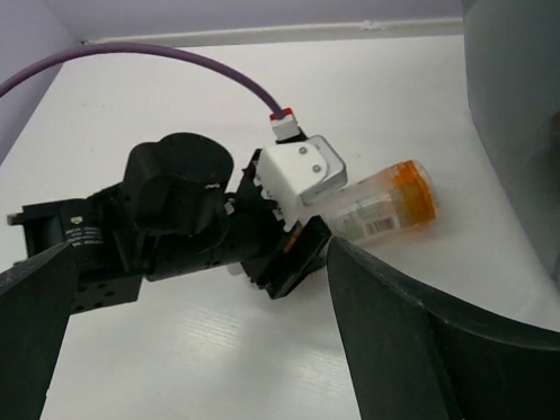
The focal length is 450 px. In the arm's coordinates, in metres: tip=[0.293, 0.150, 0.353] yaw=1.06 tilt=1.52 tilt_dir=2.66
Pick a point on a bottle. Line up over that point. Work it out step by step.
Bottle: at (391, 200)
Spot straight below the gripper: (363, 415)
Error right in the picture ~ 0.069 m
Error up in the picture ~ 0.165 m
Picture right, in the arm's axes = (cos(yaw), sin(yaw)) = (cos(1.06), sin(1.06)) = (0.489, 0.872)
Picture up, in the arm's axes = (-sin(yaw), cos(yaw)) = (-0.872, 0.489)
Move = error right * picture right + error up * picture up = 0.069 * (0.489, 0.872) + 0.165 * (-0.872, 0.489) = (-0.110, 0.141) m
Goal = tip + move = (0.293, 0.150) + (-0.110, 0.141) = (0.183, 0.291) m
Length of the move = sqrt((-0.110)**2 + 0.141**2) = 0.179 m
Lined up already (within 0.02 m)? 0.179 >= 0.02, so no
